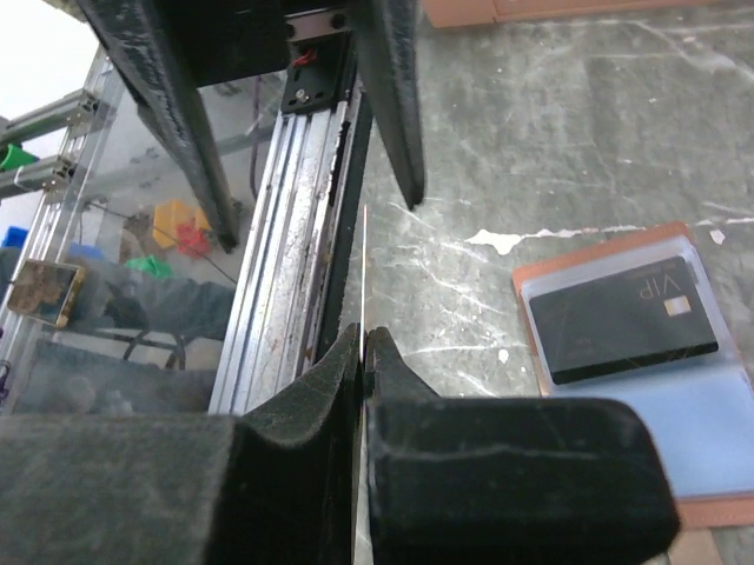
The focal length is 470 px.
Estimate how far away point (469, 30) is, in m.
0.406
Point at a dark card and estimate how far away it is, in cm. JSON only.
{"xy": [634, 318], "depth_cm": 25.5}
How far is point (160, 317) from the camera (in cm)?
49.5
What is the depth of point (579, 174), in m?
0.317
